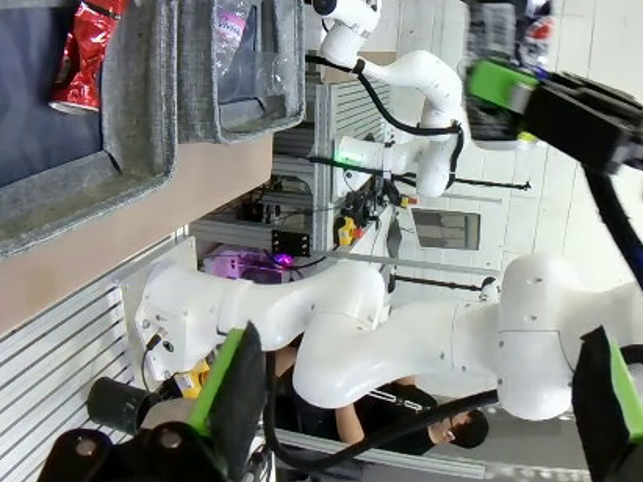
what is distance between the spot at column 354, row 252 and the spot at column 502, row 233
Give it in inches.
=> 71.1
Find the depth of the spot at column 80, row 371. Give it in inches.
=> 31.8
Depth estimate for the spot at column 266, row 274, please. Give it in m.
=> 2.633
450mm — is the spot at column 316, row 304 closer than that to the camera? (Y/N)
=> N.
